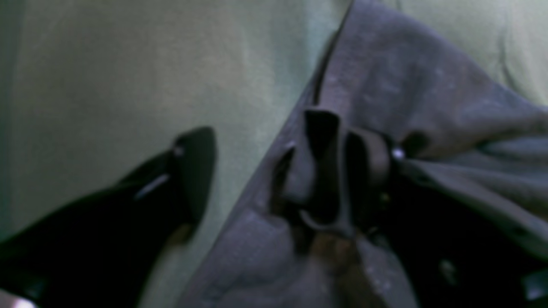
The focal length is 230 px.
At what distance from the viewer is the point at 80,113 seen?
11.8 centimetres

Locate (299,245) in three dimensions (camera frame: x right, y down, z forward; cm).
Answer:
(0.9, 4.0, 10.3)

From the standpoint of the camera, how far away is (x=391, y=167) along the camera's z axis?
0.07 meters

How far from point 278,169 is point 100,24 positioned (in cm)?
13.0

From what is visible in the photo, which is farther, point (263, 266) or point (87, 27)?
point (87, 27)

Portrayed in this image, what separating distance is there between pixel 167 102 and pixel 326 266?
11.2 cm

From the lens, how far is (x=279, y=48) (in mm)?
131

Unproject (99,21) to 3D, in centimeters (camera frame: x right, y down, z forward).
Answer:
(-10.1, -7.6, 12.8)

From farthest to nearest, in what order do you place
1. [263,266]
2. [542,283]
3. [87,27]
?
1. [87,27]
2. [263,266]
3. [542,283]

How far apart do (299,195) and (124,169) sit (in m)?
0.09

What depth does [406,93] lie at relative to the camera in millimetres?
120

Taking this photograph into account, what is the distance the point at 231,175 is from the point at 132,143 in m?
0.05

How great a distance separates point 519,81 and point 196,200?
0.636 feet

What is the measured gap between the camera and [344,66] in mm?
120

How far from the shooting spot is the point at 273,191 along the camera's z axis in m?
0.10

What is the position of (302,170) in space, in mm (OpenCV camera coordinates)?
(10, 6, 103)

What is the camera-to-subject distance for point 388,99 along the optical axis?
121 millimetres

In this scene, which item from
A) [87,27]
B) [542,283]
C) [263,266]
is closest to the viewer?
[542,283]

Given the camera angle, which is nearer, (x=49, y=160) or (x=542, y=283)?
(x=542, y=283)

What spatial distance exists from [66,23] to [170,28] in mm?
59

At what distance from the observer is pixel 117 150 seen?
0.378 ft

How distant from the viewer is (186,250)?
10.2 cm
